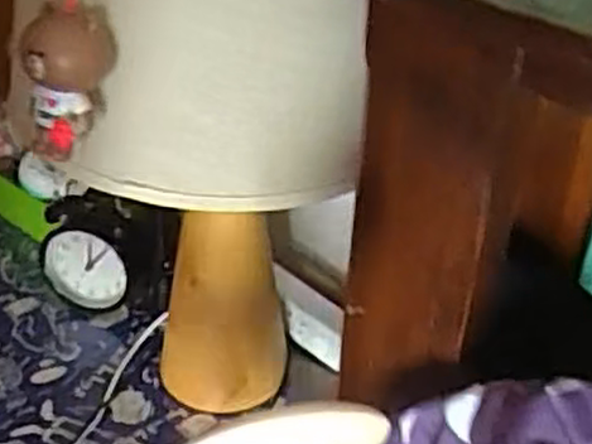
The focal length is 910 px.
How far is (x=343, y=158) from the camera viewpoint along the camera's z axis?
0.58 meters

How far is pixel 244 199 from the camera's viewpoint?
1.875ft

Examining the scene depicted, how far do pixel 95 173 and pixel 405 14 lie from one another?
235 millimetres

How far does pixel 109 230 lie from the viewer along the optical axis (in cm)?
85.7

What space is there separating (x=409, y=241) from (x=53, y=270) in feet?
1.52

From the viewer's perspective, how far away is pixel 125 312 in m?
0.90

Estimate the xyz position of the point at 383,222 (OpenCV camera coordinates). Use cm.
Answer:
(5.5, 0.0, 56.7)

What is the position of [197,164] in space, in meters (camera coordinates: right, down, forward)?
(-0.060, -0.036, 0.561)

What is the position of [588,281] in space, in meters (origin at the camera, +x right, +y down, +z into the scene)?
(0.215, 0.044, 0.656)

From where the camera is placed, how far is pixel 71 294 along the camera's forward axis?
0.90m

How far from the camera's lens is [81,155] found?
57.8 cm

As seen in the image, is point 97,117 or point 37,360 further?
point 37,360

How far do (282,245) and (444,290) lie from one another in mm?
391

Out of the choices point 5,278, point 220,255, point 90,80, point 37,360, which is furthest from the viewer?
point 5,278

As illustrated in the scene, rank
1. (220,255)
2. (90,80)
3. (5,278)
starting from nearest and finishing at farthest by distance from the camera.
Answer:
(90,80) < (220,255) < (5,278)

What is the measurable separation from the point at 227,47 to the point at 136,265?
457mm

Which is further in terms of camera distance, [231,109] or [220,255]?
[220,255]

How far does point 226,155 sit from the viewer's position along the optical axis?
0.56 meters

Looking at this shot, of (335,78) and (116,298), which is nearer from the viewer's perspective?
(335,78)

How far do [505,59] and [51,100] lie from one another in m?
0.26

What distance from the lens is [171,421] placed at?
0.80 meters

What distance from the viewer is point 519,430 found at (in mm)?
479

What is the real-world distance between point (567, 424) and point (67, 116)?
32.8 centimetres
